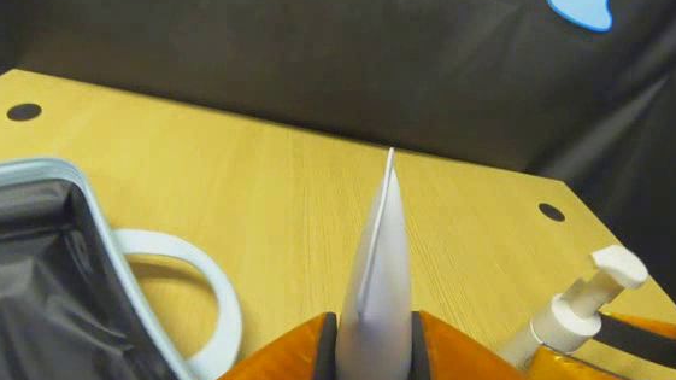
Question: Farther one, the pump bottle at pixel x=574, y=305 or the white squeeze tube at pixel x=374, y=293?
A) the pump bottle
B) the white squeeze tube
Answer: A)

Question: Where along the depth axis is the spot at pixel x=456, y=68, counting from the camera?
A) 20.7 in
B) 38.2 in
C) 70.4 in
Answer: A)

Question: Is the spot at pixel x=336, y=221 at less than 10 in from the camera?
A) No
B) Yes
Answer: A)

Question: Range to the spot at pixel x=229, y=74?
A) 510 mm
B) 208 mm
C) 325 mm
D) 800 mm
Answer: A)

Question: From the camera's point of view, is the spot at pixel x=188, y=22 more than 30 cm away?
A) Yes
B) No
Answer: A)

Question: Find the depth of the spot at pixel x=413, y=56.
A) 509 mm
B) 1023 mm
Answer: A)

